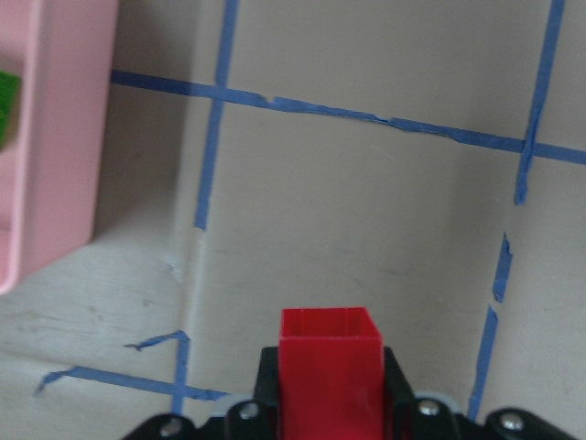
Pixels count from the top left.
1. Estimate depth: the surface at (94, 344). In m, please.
The surface at (94, 344) sits about 0.347 m away.
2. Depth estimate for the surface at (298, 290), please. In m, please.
Depth: 0.337 m.
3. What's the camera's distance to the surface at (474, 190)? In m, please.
Looks like 0.324 m.
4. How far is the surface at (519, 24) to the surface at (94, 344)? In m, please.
Around 0.411 m.
